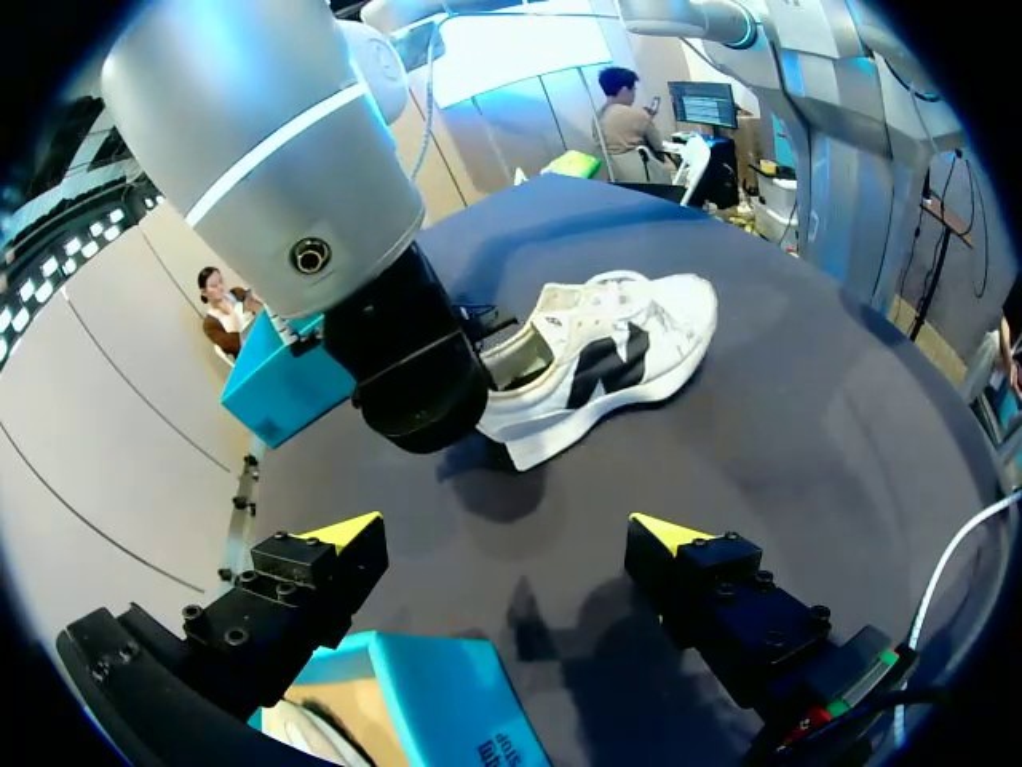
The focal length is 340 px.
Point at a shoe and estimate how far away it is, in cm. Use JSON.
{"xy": [604, 344], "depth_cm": 28.2}
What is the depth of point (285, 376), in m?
0.433
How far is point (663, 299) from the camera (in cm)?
27.8
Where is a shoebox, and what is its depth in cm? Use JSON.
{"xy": [278, 390], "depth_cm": 44.2}
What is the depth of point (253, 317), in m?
1.678
